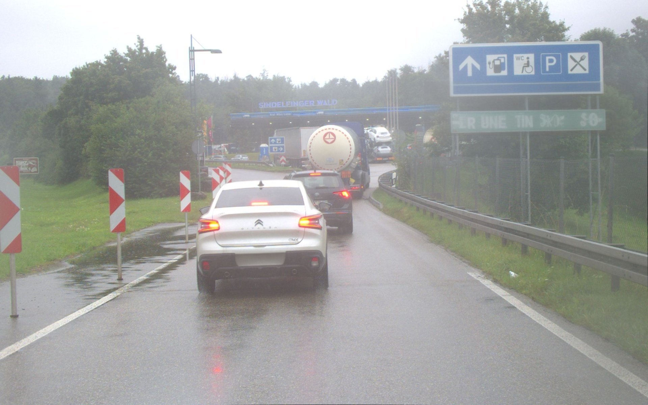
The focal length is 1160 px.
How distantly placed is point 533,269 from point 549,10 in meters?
38.6

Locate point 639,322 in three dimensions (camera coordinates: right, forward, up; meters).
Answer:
(3.16, 11.49, -1.22)

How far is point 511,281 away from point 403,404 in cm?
888

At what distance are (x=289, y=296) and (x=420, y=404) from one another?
6693 mm

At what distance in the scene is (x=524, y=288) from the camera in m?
15.6

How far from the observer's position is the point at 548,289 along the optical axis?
50.4 feet

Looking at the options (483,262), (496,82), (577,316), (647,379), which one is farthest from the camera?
(496,82)

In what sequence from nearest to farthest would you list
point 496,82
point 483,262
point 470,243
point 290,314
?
point 290,314
point 483,262
point 470,243
point 496,82

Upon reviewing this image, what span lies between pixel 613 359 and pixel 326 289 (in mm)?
5407

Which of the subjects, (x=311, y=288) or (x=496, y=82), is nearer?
(x=311, y=288)

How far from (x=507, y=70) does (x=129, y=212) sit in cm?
1826

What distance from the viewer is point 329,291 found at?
47.9 ft

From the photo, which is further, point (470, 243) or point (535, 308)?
point (470, 243)

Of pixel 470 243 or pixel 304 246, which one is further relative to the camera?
pixel 470 243

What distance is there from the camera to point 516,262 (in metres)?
18.6

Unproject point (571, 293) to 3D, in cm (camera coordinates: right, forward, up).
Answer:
(303, 1406, -115)

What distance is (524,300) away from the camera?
14066 millimetres

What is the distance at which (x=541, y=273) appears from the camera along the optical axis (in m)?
16.8

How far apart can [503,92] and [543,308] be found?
21339 millimetres

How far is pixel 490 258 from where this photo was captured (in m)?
20.2

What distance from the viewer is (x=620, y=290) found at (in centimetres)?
1370

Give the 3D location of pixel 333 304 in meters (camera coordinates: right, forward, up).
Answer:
(0.15, 14.36, -1.31)

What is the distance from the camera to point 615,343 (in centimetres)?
1075
